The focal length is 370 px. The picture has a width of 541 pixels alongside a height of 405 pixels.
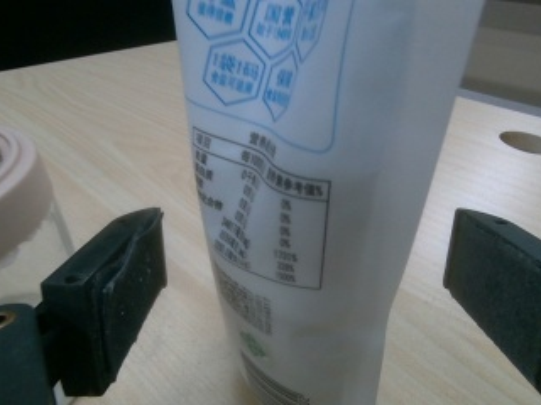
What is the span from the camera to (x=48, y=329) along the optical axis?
0.07 meters

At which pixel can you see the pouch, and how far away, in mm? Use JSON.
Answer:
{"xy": [320, 152], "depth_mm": 62}

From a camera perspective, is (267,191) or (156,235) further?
(156,235)

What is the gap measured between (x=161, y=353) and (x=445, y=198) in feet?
0.69

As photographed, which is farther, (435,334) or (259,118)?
(435,334)

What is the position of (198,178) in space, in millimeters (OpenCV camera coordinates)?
(-17, -6, 89)

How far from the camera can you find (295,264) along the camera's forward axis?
0.08 m

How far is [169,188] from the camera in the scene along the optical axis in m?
0.27

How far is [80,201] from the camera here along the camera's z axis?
253mm

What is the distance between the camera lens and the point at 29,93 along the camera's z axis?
1.358 feet

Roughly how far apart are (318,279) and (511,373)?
0.13 meters

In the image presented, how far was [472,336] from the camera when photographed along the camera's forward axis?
168 mm

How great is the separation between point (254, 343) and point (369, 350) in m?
0.03

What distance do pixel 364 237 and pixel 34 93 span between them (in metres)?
0.47

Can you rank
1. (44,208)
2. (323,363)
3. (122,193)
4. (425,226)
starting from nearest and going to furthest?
(323,363) → (44,208) → (425,226) → (122,193)

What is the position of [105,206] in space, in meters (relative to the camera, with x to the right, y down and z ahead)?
(-0.111, 0.003, 0.249)

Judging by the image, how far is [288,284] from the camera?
79 mm

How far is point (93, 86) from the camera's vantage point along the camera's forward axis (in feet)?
1.43
